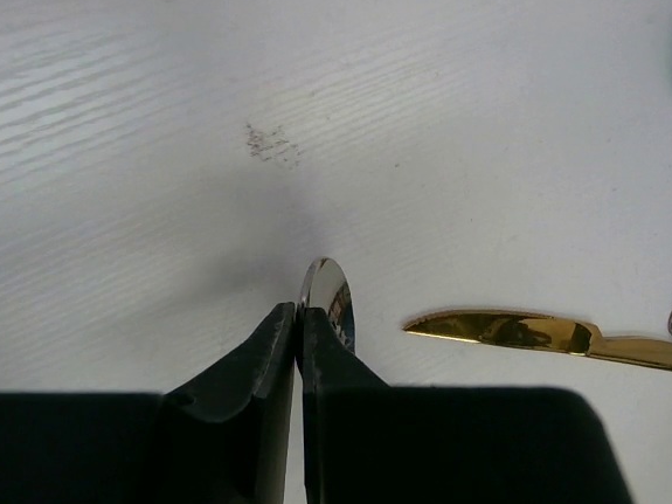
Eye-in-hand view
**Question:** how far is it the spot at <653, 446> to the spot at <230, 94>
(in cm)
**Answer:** approximately 32.4 cm

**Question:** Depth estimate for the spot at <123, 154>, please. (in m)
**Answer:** approximately 0.146 m

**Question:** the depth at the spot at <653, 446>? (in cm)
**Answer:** approximately 29.0 cm

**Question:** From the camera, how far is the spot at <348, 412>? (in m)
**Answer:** approximately 0.040 m

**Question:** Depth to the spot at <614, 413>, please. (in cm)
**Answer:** approximately 3.4 cm

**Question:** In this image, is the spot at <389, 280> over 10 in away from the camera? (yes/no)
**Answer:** no

